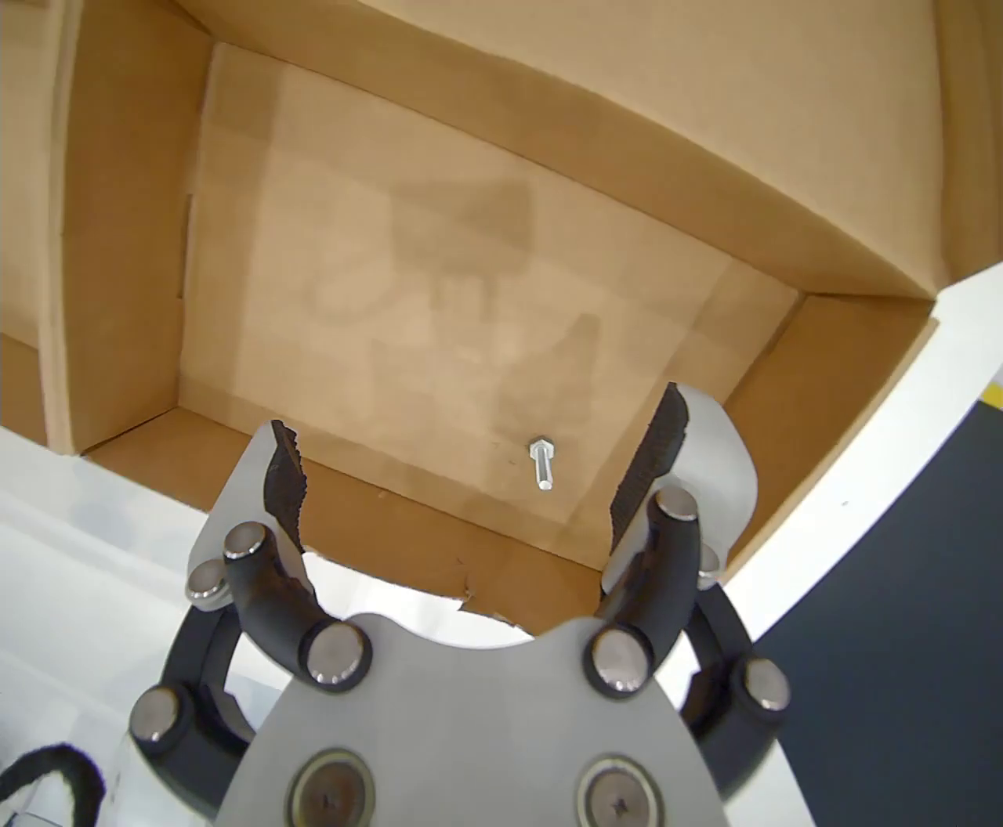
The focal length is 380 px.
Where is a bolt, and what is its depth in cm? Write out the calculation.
Pixel: (541, 462)
Opposite edges: (541, 438), (541, 489)
Size in pixels = 489 − 438 = 51 px
Real size ≈ 2.9 cm
Distance from the camera = focal length × real size / size in pixels = 380 × 2.9 / 51 = 21.6 cm
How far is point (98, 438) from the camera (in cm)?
19.1
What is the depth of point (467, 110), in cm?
14.3
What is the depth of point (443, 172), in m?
0.172
